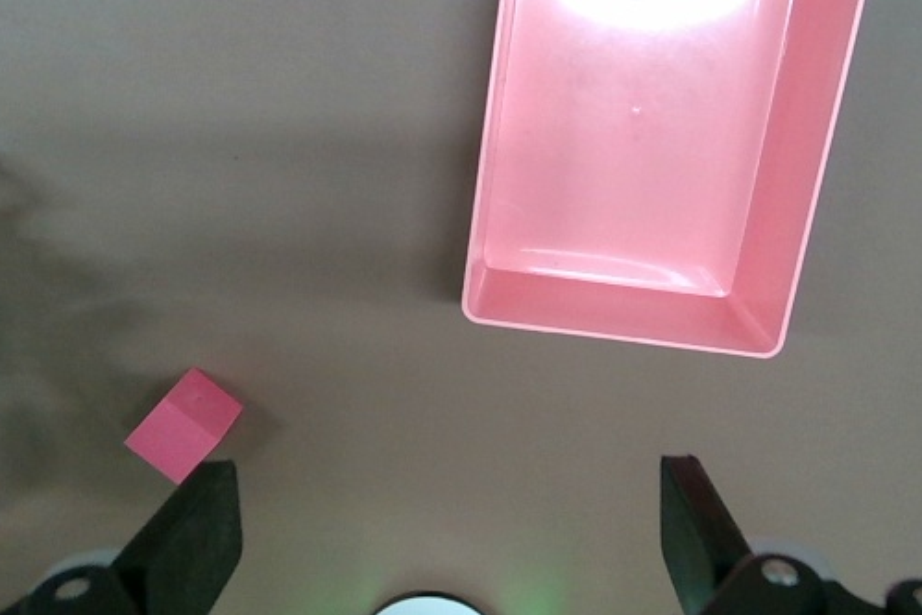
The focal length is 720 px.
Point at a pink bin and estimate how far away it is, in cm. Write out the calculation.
Pixel: (680, 15)
Edge pixels: (490, 88), (829, 134)
Size in pixels = sqrt((829 - 490)**2 + (134 - 88)**2) = 342 px
True size ~ 25.6 cm
Distance from the camera = focal length * true size / size in pixels = 720 * 25.6 / 342 = 53.9 cm
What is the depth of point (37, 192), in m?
0.622
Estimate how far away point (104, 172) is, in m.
0.616
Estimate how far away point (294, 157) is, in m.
0.610
